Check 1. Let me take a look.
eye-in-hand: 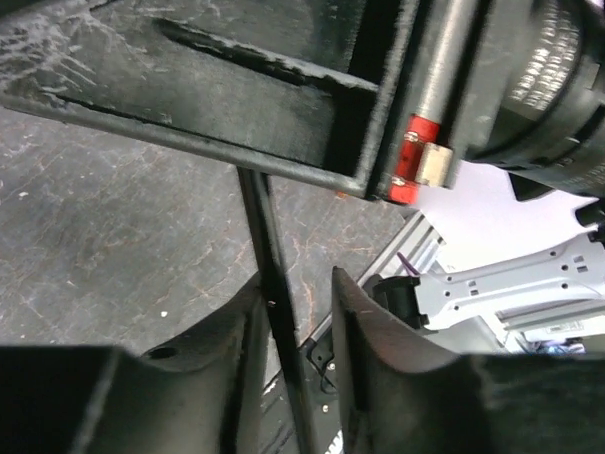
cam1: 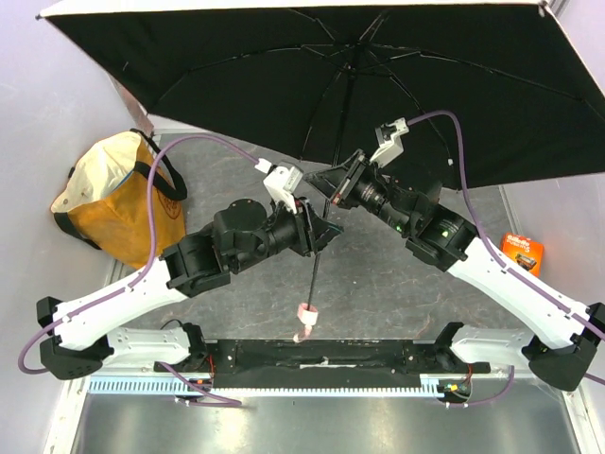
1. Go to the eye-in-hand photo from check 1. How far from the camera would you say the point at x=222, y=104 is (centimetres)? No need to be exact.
9 cm.
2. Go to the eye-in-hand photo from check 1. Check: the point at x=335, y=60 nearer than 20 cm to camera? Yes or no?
Yes.
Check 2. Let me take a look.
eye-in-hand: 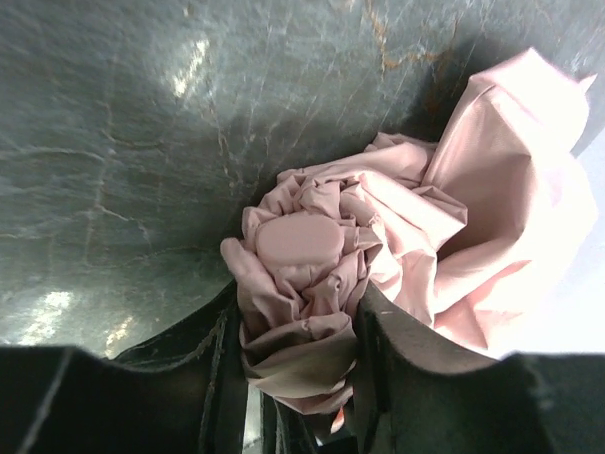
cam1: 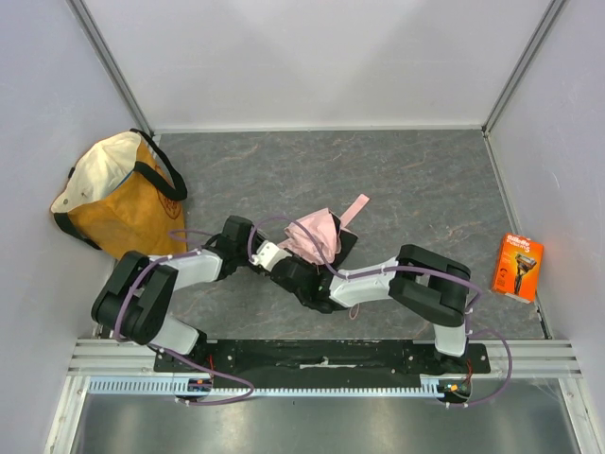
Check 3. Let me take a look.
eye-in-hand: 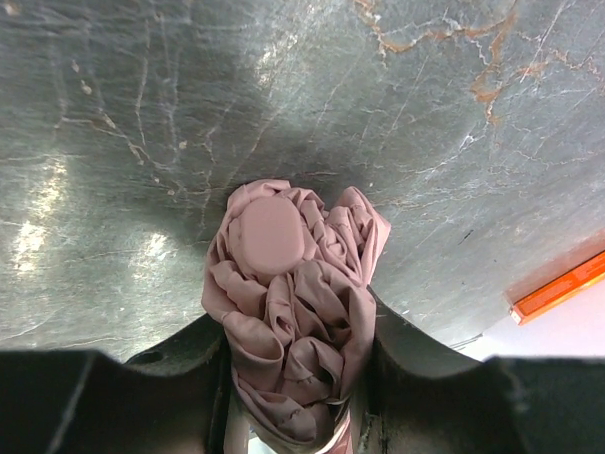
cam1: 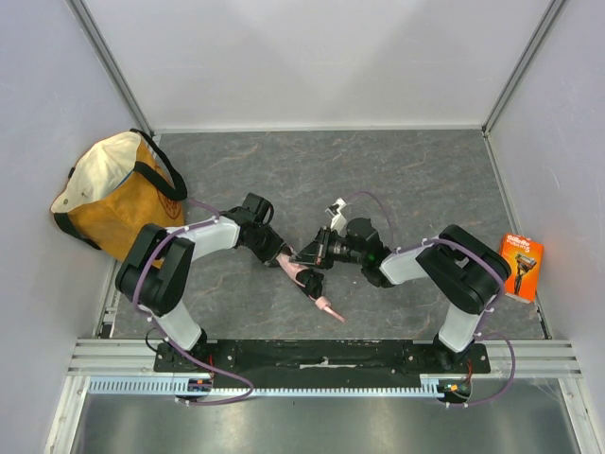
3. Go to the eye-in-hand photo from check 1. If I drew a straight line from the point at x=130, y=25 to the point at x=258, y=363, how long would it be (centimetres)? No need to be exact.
8 cm.
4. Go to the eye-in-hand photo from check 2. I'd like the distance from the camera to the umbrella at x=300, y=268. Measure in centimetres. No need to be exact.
10 cm.
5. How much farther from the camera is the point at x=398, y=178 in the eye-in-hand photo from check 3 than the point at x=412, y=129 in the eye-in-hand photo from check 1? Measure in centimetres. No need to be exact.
5 cm.
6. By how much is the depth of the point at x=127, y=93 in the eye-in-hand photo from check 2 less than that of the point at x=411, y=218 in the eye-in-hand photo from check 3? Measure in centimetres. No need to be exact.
10 cm.
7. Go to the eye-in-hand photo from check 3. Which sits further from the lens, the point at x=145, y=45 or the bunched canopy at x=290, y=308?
The bunched canopy at x=290, y=308.
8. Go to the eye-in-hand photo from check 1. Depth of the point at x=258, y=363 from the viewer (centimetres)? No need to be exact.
10 cm.
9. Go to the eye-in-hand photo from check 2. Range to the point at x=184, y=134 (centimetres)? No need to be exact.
9 cm.
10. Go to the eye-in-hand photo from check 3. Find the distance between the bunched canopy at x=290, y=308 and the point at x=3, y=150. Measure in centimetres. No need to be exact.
6 cm.
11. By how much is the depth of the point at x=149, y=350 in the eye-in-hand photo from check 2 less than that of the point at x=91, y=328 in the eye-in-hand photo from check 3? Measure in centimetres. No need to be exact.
5 cm.
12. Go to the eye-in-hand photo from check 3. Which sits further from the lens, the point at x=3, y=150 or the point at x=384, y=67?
The point at x=384, y=67.
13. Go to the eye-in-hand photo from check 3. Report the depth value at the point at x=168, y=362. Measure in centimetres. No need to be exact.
7 cm.
